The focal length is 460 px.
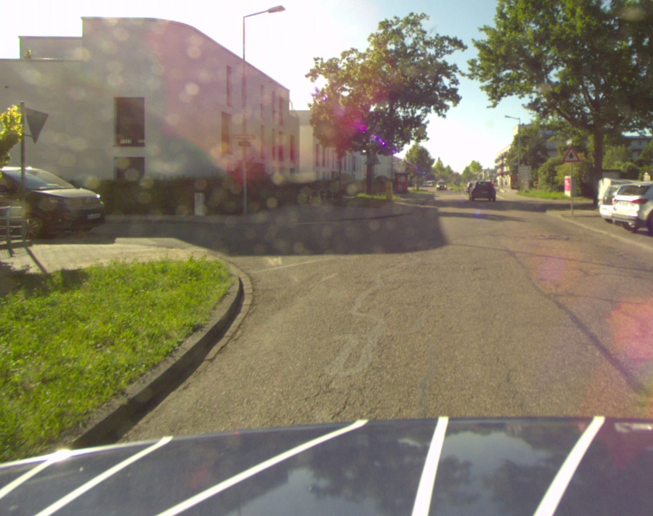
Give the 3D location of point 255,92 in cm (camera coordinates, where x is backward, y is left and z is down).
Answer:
(-3204, 451, -1115)

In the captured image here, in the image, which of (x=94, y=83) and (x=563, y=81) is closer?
(x=563, y=81)

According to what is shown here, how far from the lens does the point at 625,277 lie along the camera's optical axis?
25.6 feet

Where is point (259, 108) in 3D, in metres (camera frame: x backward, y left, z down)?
(-32.96, 4.30, -10.36)

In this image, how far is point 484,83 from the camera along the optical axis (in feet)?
75.4

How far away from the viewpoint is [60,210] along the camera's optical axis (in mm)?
13656

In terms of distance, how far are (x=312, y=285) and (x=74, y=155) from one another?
837 inches

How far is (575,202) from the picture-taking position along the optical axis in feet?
103

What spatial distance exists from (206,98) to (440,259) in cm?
1984

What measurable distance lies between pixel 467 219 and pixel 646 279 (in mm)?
11979

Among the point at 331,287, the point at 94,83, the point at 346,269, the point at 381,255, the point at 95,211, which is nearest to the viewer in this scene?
the point at 331,287

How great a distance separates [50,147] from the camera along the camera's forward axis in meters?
25.1

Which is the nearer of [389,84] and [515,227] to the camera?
[515,227]

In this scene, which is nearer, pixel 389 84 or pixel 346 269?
pixel 346 269

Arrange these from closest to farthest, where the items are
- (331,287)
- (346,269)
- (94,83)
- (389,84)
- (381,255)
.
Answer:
(331,287), (346,269), (381,255), (94,83), (389,84)

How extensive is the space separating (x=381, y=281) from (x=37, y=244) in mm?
9645

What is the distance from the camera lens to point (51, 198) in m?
13.8

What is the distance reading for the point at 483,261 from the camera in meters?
9.72

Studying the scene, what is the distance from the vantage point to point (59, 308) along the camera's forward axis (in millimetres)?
6879

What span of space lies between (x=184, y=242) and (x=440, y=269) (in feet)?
25.3

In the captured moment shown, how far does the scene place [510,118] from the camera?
1818 inches

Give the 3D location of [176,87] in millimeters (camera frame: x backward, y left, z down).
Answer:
(-24300, 7054, -8482)

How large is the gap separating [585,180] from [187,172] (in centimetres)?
2703
